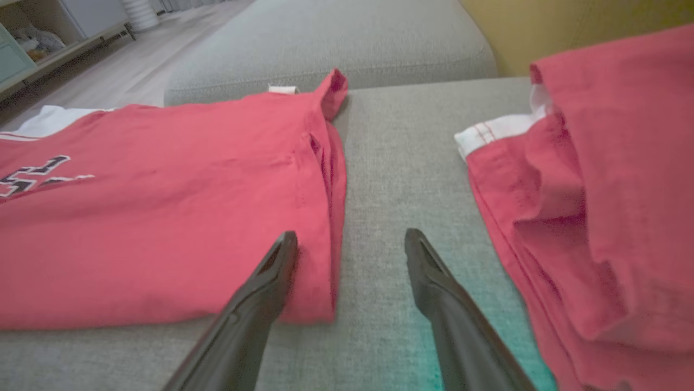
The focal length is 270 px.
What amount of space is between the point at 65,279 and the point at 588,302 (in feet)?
0.680

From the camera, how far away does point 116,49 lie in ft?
7.063

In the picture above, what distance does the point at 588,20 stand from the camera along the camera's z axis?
0.943ft

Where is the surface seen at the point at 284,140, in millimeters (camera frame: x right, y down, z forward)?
(-40, -48, 168)

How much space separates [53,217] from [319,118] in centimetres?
16.4

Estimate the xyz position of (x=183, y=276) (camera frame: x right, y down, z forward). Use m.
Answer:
(-0.069, 0.025, 0.111)

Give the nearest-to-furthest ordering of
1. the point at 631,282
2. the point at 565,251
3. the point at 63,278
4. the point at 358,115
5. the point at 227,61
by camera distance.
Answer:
the point at 631,282 < the point at 565,251 < the point at 63,278 < the point at 358,115 < the point at 227,61

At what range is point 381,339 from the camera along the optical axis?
0.094 m

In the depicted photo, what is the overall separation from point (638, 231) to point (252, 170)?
0.163 metres

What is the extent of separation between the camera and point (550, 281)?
0.093 m

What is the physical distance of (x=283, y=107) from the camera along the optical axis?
20.6cm

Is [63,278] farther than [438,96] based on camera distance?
No

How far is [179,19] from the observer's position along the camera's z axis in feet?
8.522

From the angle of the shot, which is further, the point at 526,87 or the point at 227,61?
the point at 227,61

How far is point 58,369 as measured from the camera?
0.097 meters

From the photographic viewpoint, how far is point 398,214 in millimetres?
128

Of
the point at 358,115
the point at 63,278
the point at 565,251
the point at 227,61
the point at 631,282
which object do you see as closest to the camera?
the point at 631,282

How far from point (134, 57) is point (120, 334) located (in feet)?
8.468

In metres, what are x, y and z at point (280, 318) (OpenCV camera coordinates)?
(-0.025, 0.038, 0.099)

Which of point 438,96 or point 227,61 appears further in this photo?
point 227,61

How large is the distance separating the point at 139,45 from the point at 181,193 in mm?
2921

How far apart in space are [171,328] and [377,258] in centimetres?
8.7

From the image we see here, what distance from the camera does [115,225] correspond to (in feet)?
0.450
